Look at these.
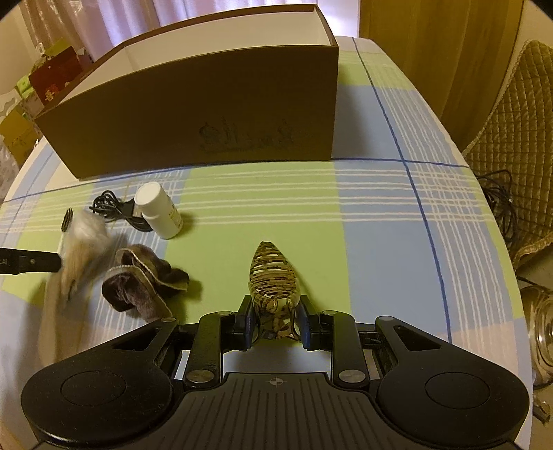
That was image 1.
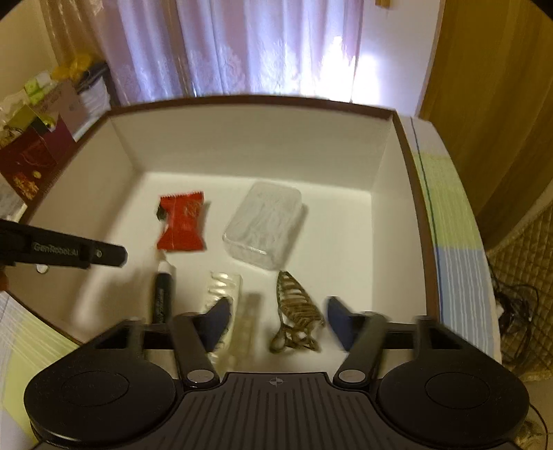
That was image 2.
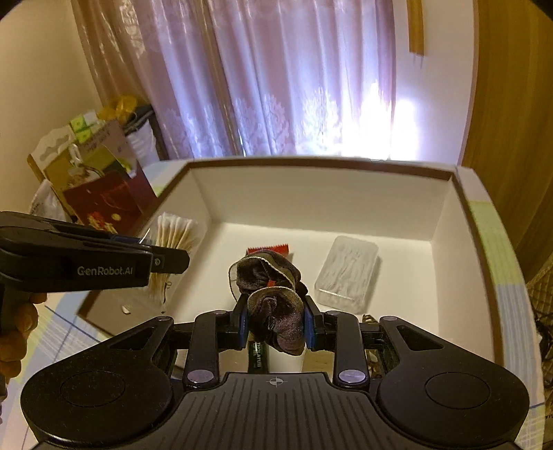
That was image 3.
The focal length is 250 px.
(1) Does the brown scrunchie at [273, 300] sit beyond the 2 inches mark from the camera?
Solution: Yes
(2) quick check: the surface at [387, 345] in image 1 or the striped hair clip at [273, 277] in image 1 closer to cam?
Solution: surface at [387, 345] in image 1
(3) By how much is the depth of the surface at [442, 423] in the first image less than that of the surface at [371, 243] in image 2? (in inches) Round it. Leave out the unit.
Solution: 9
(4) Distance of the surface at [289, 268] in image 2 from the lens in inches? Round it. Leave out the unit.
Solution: 10
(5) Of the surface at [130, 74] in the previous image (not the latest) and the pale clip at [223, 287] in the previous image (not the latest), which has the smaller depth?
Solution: pale clip at [223, 287] in the previous image (not the latest)
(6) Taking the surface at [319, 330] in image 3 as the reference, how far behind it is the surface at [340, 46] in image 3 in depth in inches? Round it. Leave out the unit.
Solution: 34
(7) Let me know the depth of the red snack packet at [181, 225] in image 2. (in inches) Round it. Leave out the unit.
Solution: 11
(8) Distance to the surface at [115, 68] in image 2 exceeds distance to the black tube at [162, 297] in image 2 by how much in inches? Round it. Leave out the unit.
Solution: 33
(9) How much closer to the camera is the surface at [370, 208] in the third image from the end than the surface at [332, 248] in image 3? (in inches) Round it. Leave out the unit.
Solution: 4
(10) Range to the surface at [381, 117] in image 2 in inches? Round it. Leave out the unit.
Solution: 9
